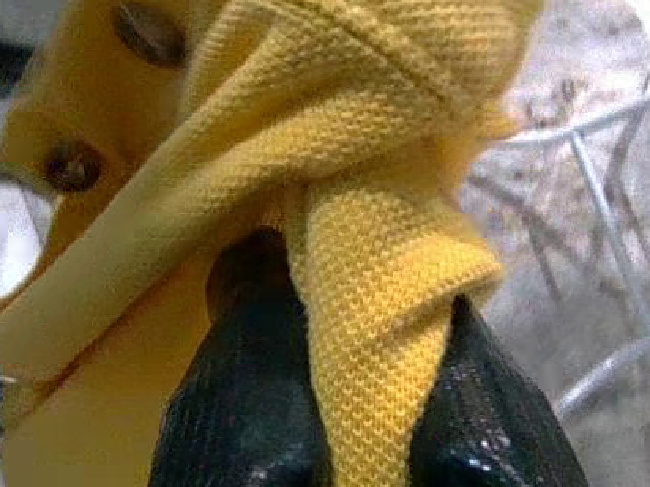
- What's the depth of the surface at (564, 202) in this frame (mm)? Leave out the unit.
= 1101
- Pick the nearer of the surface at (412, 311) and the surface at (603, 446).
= surface at (412, 311)
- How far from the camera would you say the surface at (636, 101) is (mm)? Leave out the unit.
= 902
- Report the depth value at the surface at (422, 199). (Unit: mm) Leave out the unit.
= 67
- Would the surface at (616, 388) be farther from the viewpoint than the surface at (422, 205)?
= Yes
